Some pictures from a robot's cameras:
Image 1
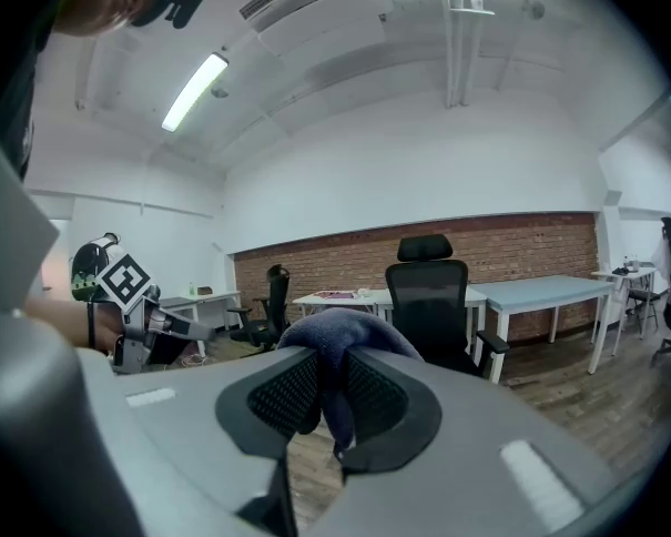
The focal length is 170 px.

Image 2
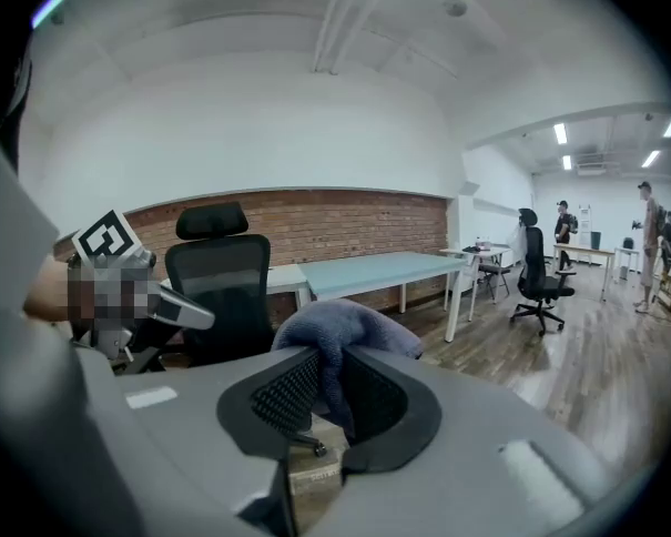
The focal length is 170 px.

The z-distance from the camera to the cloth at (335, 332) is 10 centimetres.
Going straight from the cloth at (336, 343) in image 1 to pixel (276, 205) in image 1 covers 240 centimetres.
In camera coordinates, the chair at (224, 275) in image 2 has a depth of 68 centimetres.
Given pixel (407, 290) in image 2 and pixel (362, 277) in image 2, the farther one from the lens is pixel (407, 290) in image 2.
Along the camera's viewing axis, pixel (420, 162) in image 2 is 160 centimetres out.
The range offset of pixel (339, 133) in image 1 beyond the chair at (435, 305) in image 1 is 82 centimetres.
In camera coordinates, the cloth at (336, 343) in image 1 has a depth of 10 centimetres.
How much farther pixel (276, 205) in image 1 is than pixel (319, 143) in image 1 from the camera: 32 centimetres.
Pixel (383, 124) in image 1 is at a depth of 152 centimetres.
